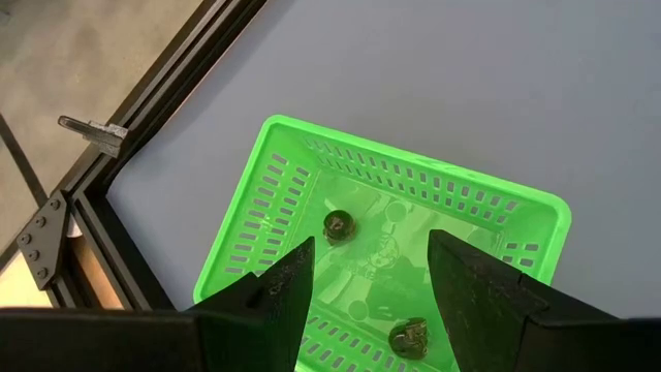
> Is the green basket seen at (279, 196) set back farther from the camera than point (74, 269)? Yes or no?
No
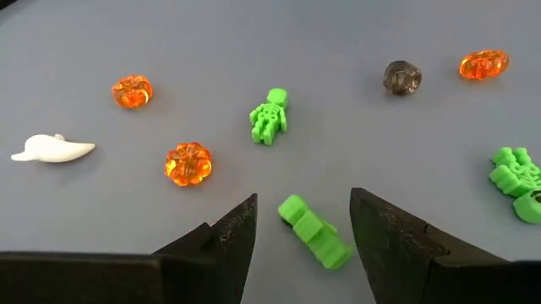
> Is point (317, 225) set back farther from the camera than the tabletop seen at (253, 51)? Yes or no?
No
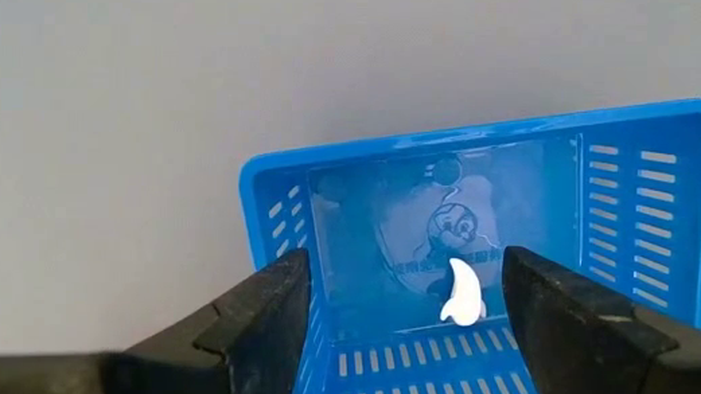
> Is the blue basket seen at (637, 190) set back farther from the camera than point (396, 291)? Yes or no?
No
